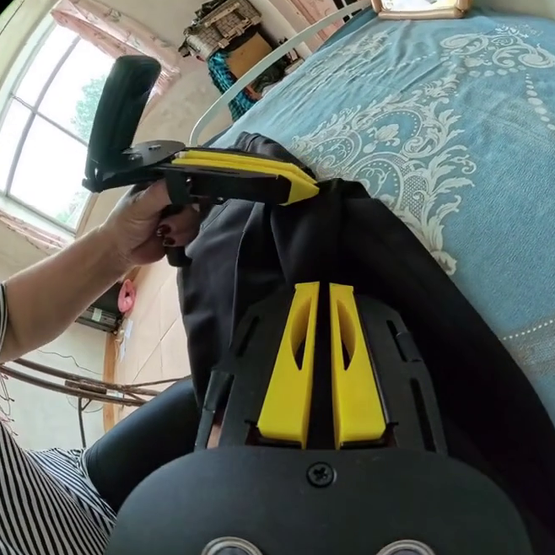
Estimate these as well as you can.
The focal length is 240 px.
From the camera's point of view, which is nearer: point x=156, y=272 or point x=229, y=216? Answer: point x=229, y=216
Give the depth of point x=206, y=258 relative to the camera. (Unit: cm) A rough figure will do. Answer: 40
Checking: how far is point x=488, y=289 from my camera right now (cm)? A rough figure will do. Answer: 15
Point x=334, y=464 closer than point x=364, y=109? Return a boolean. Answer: true
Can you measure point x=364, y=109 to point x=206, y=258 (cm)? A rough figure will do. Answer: 39
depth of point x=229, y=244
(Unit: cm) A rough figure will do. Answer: 37
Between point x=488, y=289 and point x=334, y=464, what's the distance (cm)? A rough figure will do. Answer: 20
